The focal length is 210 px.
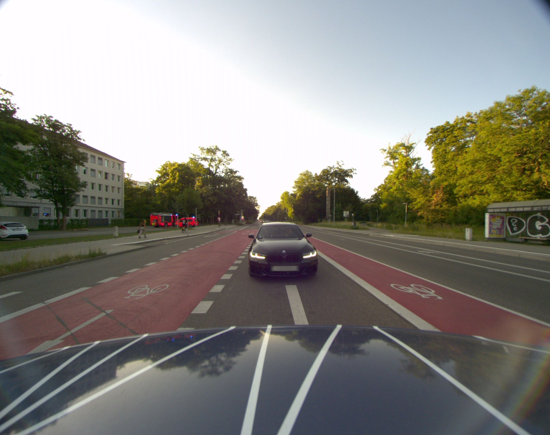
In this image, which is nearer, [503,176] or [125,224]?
[503,176]

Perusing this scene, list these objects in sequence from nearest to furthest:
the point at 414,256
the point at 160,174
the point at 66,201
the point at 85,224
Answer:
the point at 414,256 → the point at 66,201 → the point at 85,224 → the point at 160,174

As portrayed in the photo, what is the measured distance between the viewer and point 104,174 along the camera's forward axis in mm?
50279

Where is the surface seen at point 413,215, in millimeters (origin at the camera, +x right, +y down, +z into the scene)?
(22485, -287, 34251)

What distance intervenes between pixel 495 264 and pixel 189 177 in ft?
213

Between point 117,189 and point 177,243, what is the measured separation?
53.1 m

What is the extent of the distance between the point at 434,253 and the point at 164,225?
153 feet

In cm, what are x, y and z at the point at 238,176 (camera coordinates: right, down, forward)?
(-1058, -1161, 5866)

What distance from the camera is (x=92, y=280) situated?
5.95 m

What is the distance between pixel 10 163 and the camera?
13611 millimetres

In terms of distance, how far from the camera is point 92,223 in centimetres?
3788

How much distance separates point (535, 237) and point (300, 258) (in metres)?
19.5

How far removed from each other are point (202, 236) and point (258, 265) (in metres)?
18.8

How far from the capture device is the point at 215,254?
10166mm

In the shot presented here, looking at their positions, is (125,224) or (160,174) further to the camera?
(160,174)

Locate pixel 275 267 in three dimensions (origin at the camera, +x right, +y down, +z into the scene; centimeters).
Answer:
(-1, 122, 503)

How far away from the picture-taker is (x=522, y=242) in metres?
15.1

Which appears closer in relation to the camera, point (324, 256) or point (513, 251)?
point (324, 256)

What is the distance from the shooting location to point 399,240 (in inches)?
735

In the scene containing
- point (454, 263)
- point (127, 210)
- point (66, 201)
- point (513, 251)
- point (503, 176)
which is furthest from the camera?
point (127, 210)

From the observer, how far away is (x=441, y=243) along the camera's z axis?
49.2ft

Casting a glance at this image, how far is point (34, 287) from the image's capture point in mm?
5467

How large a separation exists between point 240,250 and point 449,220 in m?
29.4
